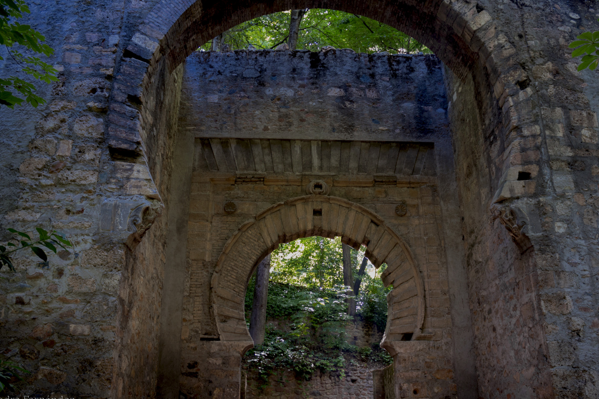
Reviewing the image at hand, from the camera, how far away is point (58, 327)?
3721mm

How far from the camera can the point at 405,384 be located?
552 centimetres

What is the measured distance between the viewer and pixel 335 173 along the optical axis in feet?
21.8

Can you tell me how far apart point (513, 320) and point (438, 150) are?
280 centimetres

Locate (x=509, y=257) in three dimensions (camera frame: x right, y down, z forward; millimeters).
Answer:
(2018, 553, 4621)

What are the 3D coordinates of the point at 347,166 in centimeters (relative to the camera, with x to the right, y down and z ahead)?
(66, -46, 668)

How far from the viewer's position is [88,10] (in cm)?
477

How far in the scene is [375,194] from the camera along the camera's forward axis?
6.57 m

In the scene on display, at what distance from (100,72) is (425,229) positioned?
422cm

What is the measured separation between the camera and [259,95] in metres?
6.88

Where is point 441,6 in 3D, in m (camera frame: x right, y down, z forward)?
(1.49, -2.02, 5.07)

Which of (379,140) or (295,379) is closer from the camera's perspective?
(379,140)

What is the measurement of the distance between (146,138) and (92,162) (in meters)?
0.78

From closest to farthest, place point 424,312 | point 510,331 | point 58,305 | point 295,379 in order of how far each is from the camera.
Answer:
point 58,305, point 510,331, point 424,312, point 295,379

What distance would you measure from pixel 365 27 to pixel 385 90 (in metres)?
4.92

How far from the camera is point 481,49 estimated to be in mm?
4978

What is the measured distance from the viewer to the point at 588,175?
425 cm

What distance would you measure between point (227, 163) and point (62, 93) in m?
2.55

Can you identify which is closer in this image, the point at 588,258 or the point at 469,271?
the point at 588,258

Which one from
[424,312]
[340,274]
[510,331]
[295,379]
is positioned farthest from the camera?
[340,274]

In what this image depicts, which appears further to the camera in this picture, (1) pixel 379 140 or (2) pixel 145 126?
(1) pixel 379 140

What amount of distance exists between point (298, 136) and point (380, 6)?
1.95 m

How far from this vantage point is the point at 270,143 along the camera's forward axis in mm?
6637
